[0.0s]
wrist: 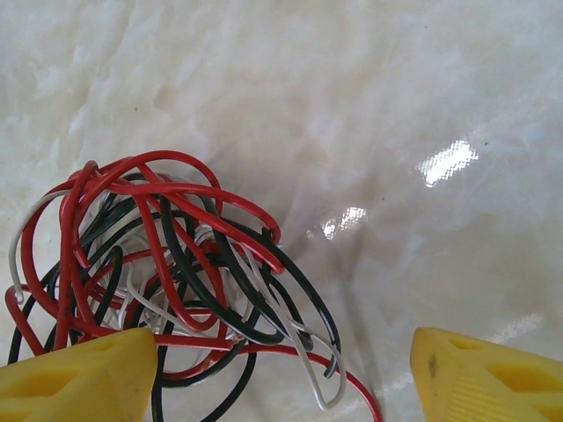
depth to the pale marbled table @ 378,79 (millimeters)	139
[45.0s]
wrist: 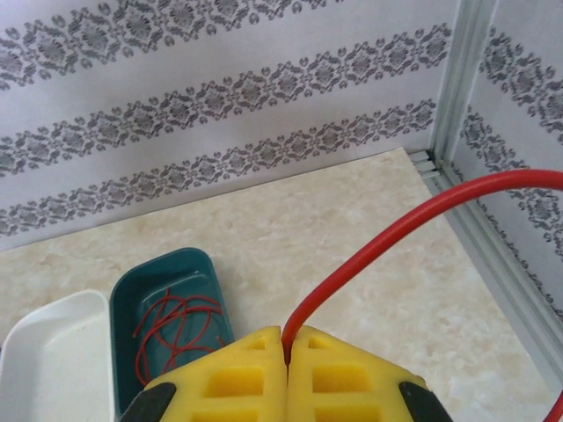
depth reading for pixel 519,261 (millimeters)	554
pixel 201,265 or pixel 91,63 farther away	pixel 201,265
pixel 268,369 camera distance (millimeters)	68
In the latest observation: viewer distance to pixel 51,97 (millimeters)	496
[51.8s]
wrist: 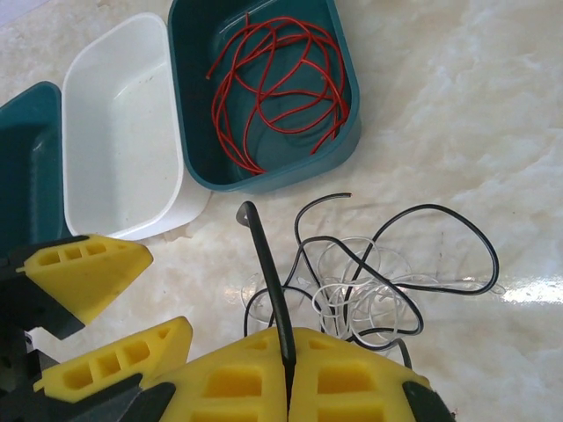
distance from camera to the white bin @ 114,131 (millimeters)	452
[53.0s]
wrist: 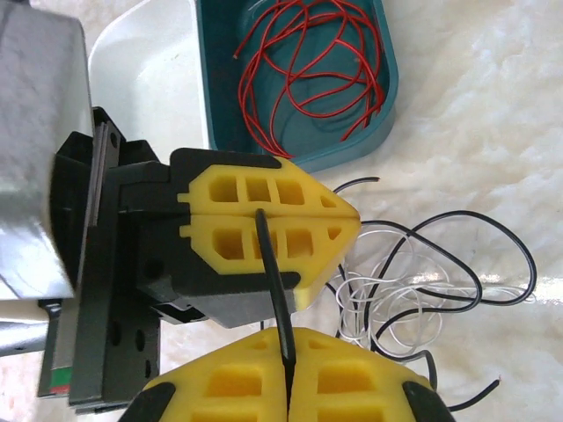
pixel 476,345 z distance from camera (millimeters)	251
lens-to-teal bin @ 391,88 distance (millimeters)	240
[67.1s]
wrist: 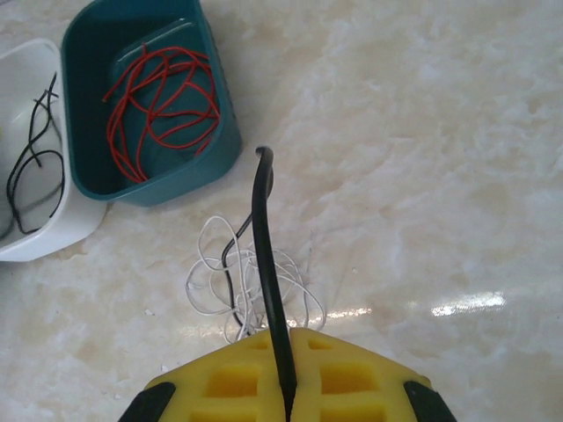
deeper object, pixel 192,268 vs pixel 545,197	pixel 192,268
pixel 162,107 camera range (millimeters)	351
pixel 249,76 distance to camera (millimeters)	374
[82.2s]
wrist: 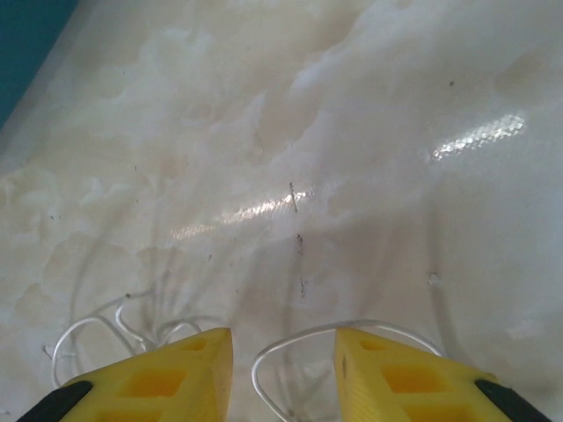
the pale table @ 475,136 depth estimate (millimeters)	93
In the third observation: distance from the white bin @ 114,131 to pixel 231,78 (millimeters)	189
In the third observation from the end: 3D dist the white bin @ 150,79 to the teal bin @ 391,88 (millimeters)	335
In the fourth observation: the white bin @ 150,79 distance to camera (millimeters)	448
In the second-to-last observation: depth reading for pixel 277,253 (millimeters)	315
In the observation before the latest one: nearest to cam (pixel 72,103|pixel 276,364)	pixel 276,364
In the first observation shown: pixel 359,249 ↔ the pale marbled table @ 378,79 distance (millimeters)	69
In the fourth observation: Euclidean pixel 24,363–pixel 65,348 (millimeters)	517
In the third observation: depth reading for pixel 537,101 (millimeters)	265
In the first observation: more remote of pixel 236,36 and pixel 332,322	pixel 236,36
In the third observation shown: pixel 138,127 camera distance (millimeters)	439
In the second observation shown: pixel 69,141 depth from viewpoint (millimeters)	555
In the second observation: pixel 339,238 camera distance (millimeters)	594
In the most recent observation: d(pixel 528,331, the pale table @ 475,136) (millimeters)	57
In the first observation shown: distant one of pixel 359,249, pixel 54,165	pixel 54,165
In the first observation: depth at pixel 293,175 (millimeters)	150
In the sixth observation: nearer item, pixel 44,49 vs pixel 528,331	pixel 528,331
